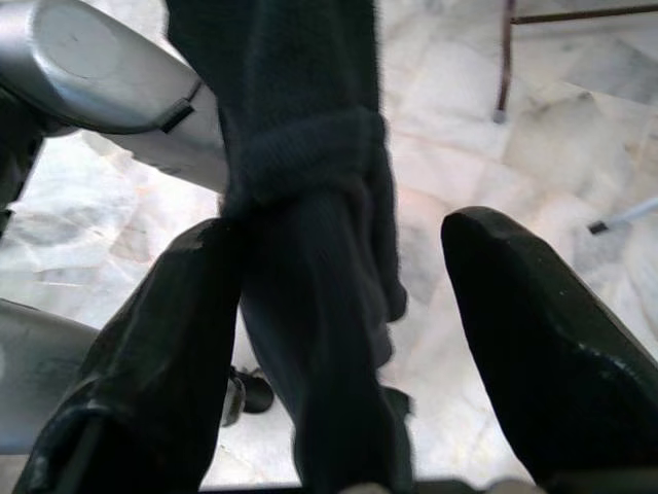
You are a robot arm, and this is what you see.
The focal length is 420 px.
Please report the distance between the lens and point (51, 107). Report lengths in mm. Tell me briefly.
Roughly 263 mm.
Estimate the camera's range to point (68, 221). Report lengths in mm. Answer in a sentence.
It's 1013 mm away.
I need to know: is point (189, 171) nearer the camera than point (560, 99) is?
yes
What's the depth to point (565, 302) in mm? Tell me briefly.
Around 62 mm.
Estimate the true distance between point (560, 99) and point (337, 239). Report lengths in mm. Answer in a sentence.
My estimate is 1179 mm.
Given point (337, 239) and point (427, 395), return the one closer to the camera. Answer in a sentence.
Point (337, 239) is nearer the lens.
